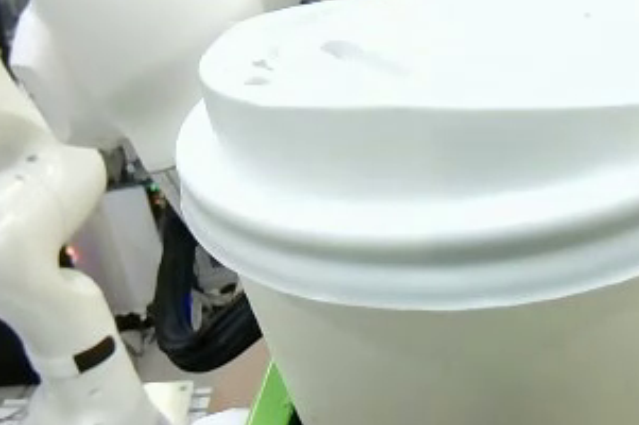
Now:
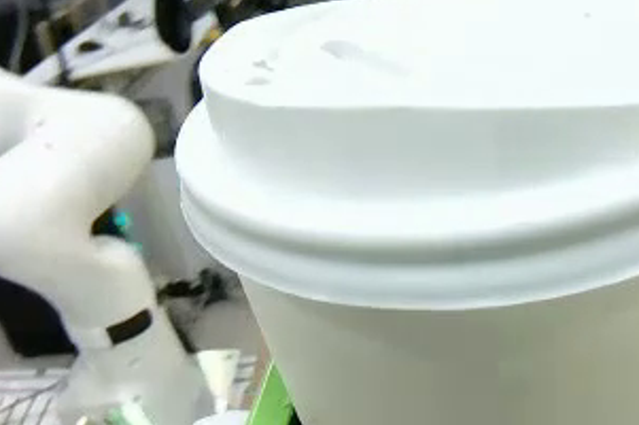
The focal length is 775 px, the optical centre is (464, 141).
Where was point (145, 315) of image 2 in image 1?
[109, 342]
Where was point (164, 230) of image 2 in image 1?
[114, 263]
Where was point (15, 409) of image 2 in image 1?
out of view
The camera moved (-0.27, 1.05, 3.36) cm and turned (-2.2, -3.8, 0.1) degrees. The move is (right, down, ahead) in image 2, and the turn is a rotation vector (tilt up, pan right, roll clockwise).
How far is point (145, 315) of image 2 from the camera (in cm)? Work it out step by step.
In image 1: (109, 342)
Lens distortion: too large to triangulate
Depth ≈ 77.8 cm
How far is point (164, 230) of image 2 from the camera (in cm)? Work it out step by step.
In image 1: (114, 263)
Lens distortion: too large to triangulate
Depth ≈ 232.6 cm
